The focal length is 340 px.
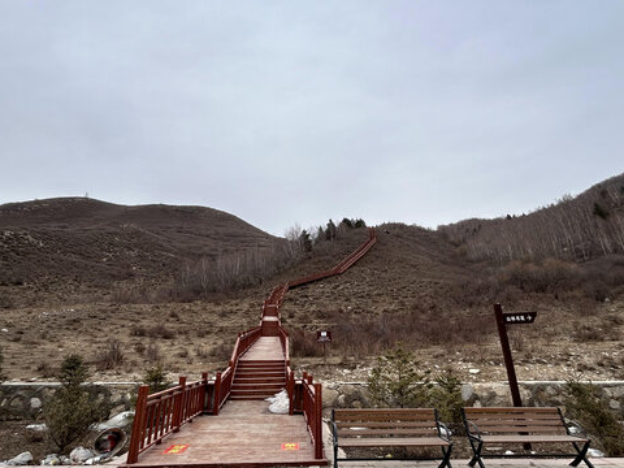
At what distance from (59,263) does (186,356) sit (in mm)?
48627

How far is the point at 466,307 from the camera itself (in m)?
24.9

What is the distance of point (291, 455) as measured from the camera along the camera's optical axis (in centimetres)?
596

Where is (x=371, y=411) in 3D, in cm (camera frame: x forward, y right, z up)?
(608, 107, -319)

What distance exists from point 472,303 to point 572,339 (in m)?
10.0

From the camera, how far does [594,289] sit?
2485 cm

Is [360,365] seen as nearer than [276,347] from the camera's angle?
Yes

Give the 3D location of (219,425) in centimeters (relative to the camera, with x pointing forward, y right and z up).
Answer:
(828, -225, -467)

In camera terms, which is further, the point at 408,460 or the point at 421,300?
the point at 421,300

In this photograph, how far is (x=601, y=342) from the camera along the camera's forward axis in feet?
48.5

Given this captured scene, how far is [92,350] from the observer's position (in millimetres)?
16709

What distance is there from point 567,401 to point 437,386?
11.3 ft

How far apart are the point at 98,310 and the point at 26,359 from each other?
14072 millimetres

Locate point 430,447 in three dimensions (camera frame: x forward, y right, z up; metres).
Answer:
(7.32, 2.58, -4.64)

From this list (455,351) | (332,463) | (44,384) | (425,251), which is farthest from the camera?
(425,251)

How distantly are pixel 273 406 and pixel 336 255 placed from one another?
131ft

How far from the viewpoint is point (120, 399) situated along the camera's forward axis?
441 inches

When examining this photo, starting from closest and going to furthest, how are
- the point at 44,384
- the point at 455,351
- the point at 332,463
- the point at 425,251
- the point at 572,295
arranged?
the point at 332,463, the point at 44,384, the point at 455,351, the point at 572,295, the point at 425,251

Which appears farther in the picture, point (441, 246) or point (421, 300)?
point (441, 246)

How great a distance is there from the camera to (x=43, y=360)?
14870 millimetres

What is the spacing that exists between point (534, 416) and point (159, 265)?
6717cm

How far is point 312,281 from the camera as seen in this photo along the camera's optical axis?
38370 mm

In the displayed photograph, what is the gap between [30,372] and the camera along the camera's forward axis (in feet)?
43.8
